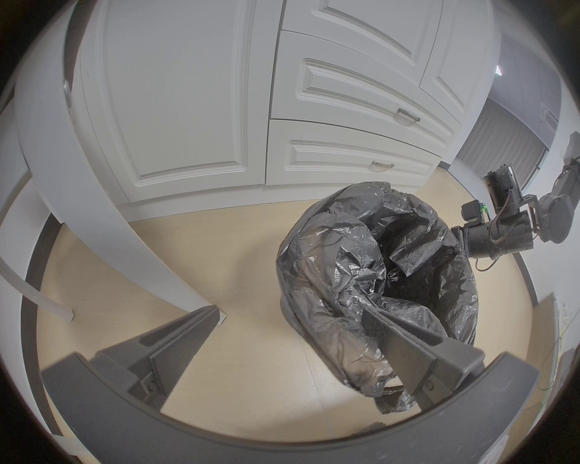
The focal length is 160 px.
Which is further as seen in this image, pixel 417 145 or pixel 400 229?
pixel 417 145

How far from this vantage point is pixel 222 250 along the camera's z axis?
38.1cm

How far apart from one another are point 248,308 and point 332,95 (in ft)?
1.643

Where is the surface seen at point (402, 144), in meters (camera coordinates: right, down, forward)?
(0.384, -0.298, 0.416)

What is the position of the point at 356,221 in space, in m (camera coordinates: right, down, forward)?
(0.068, -0.011, 0.150)

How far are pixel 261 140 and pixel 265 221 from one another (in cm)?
22.3

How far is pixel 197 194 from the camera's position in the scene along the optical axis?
0.391 m

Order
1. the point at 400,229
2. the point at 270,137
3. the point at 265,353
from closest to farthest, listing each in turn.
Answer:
1. the point at 400,229
2. the point at 265,353
3. the point at 270,137

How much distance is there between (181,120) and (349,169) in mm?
473

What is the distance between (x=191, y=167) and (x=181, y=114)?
12.8 centimetres

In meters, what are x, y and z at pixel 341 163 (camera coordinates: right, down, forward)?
(0.156, -0.209, 0.437)

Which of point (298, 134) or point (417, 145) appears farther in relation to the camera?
point (417, 145)

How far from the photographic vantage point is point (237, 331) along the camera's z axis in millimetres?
275

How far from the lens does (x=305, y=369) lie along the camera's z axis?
0.245 metres

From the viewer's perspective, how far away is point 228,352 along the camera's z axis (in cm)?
24.6

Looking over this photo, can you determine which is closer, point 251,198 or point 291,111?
point 291,111

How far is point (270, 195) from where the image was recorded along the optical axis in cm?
47.9

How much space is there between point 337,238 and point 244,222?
35.9 cm

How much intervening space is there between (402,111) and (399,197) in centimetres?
35.1

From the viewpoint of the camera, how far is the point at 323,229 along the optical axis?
0.463ft

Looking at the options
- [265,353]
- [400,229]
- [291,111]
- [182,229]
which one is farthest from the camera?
[182,229]

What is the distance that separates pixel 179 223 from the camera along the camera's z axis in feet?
1.341

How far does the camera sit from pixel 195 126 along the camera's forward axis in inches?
10.02
